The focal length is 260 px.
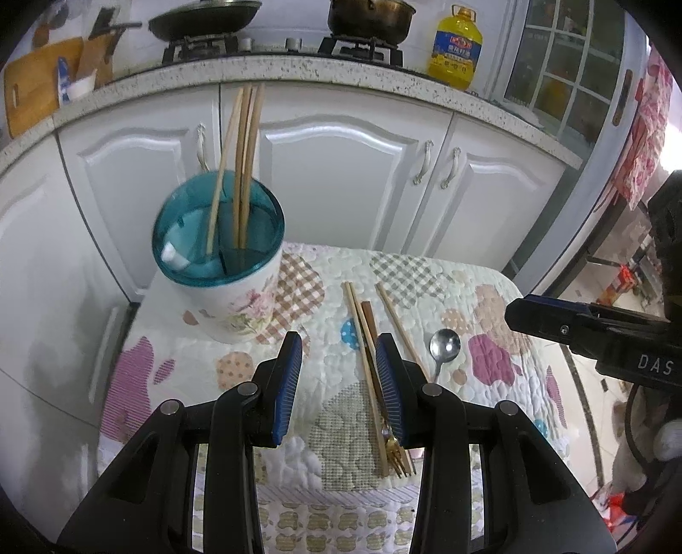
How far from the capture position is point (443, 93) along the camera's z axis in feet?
1.176

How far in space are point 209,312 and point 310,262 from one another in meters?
0.178

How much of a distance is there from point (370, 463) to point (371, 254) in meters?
0.280

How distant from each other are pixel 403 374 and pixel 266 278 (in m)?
0.151

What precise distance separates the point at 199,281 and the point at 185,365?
125 mm

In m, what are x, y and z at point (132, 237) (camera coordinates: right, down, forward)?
(-0.544, -0.110, 0.535)

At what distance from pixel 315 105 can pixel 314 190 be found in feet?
0.602

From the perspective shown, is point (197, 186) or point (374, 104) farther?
point (374, 104)

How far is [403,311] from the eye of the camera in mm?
329

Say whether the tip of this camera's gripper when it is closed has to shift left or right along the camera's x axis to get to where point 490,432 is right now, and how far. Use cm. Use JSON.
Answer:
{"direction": "right", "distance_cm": 4.8}

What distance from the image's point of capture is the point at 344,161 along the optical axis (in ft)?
1.589

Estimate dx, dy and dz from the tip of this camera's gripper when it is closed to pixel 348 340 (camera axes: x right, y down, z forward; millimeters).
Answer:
(13, 35, 159)

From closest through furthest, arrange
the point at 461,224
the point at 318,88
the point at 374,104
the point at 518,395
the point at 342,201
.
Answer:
1. the point at 518,395
2. the point at 318,88
3. the point at 374,104
4. the point at 342,201
5. the point at 461,224

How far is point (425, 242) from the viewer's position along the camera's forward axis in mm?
681

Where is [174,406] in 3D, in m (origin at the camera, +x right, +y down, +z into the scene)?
(-0.053, 0.041, 0.065)

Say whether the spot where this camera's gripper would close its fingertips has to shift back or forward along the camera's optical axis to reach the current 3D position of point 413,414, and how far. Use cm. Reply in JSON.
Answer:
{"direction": "back", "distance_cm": 5.9}

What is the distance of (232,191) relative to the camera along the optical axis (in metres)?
0.238

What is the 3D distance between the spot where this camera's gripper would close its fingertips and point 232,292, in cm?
10.2

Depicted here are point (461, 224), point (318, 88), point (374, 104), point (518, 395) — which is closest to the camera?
point (518, 395)

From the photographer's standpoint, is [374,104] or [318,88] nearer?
[318,88]

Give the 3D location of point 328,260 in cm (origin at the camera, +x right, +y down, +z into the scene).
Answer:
(-1.2, -2.6, 36.7)

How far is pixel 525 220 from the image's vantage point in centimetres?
64.8

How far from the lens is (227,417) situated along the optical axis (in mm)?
64

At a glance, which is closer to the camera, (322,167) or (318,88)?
(318,88)

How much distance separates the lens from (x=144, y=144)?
0.369 metres

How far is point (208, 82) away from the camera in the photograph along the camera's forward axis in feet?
1.004

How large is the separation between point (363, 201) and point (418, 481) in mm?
525
